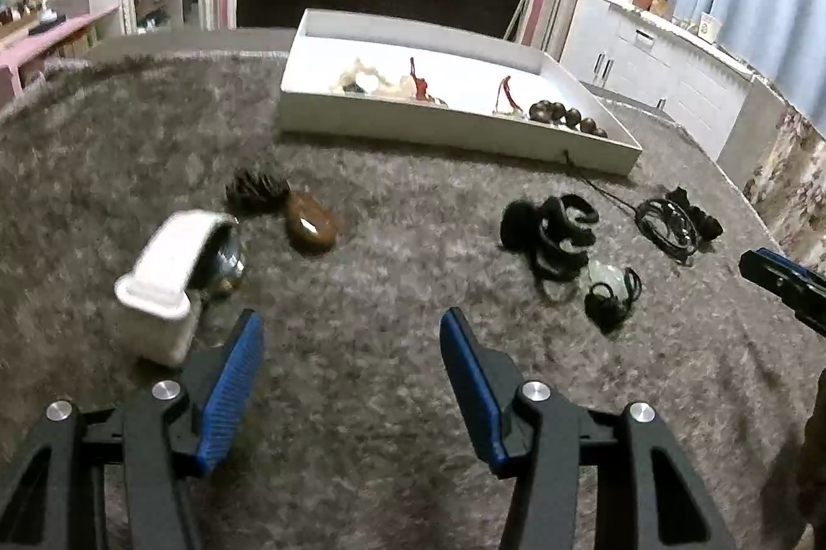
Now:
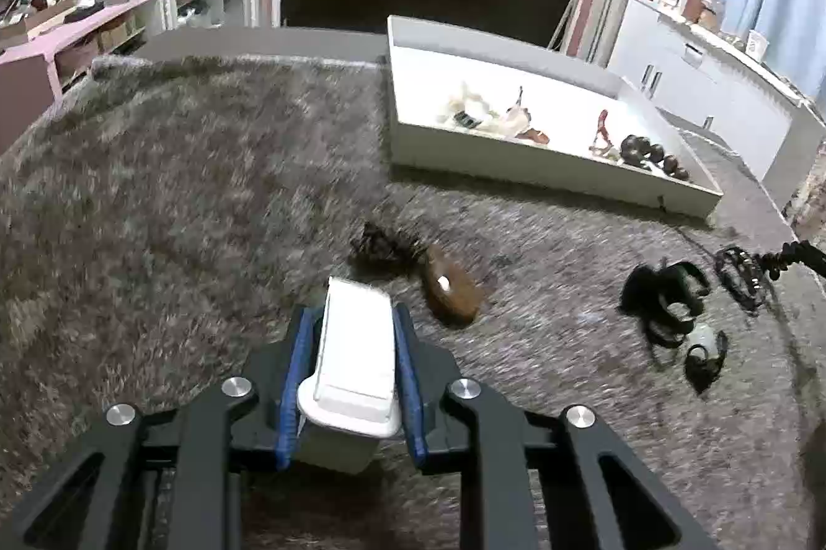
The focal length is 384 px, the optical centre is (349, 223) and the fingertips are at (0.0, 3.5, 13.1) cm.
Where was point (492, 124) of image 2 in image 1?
[378, 90]
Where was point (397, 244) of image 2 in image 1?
[263, 187]
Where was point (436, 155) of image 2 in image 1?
[318, 119]
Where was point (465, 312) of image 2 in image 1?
[320, 241]
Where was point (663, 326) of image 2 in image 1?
[551, 261]
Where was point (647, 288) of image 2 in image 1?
[527, 223]
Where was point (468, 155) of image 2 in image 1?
[347, 116]
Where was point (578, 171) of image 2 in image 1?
[460, 125]
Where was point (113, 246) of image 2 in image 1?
[44, 203]
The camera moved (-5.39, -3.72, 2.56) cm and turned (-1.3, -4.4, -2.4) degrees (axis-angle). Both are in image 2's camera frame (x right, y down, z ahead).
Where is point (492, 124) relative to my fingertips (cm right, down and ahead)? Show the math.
Match in image 1: (378, 90)
Lens distortion: too large to triangulate
Depth by eye ~ 25.2 cm
Right of the camera ~ 10.1 cm
Down from the camera ~ -7.0 cm
Offset = (right, down, depth) - fingertips = (10.1, -7.0, 25.2) - (0.0, 3.5, 13.1) = (10.1, -10.5, 12.1) cm
Between the fingers? no
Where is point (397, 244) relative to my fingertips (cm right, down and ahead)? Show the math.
Match in image 1: (263, 187)
Lens distortion: small
Without the rotation = (263, 187) rotated by (1.3, 4.4, 2.4) degrees = (295, 176)
Shift in x = 295 - 397 = -102 px
Pixels from centre = 295 - 349 = -54 px
Depth = (focal length * move right - pixels from centre * move ahead) / shift = (384 * (-5.39) - (-54) * 2.56) / (-102) = (-2069.76 - (-138.24)) / (-102) = -1931.52 / (-102) = 18.9 cm
Right of the camera = (x - centre x) * depth / focal length = (397 - 349) * 18.9 / 384 = 2.4 cm
Down from the camera = (y - centre y) * depth / focal length = (244 - 223) * 18.9 / 384 = 1.0 cm
Offset = (right, down, depth) - fingertips = (2.4, 1.0, 18.9) - (0.0, 3.5, 13.1) = (2.4, -2.5, 5.8) cm
Between the fingers? no
